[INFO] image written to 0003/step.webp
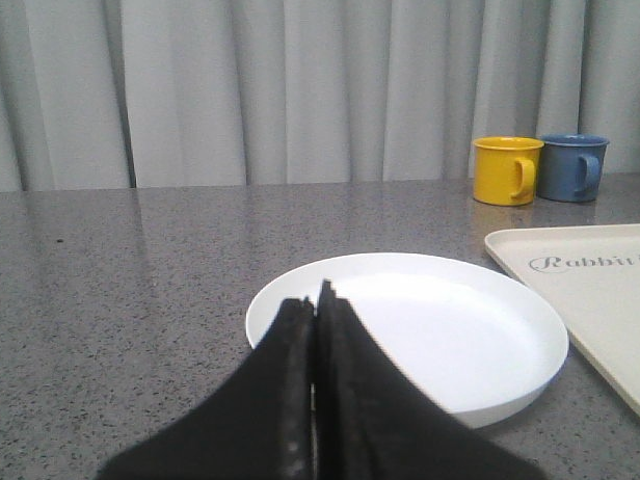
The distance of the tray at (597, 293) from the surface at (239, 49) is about 50 centimeters.
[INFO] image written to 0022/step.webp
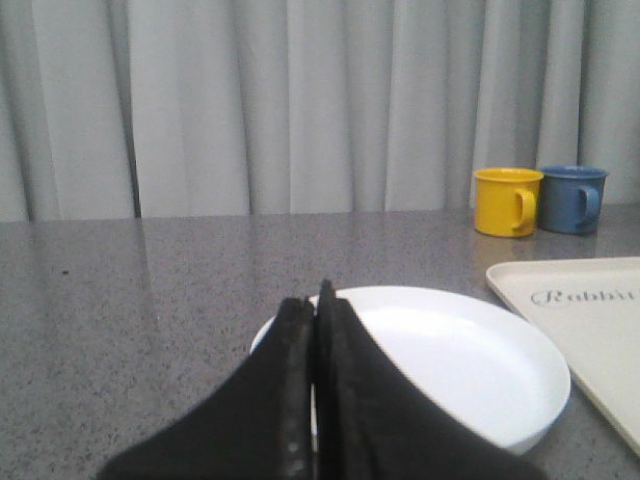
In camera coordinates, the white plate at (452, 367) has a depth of 33 centimeters.
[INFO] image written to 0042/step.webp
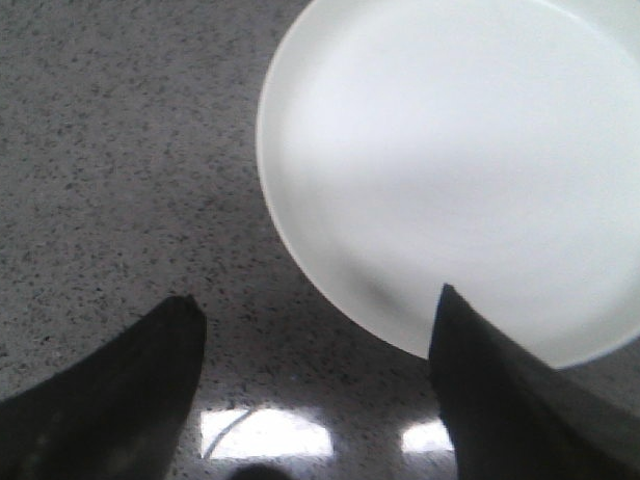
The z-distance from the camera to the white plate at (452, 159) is 23 centimeters.
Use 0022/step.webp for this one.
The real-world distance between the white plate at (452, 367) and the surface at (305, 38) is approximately 47 centimeters.
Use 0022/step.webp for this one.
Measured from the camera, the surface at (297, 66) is 65 centimeters away.
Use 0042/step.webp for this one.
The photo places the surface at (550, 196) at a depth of 22 centimeters.
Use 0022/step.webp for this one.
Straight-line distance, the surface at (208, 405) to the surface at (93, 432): 24 centimeters.
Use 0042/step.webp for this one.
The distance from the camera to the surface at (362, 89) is 24 centimeters.
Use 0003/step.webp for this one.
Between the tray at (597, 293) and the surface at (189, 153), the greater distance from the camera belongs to the surface at (189, 153).
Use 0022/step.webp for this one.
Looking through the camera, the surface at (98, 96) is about 65 centimeters away.
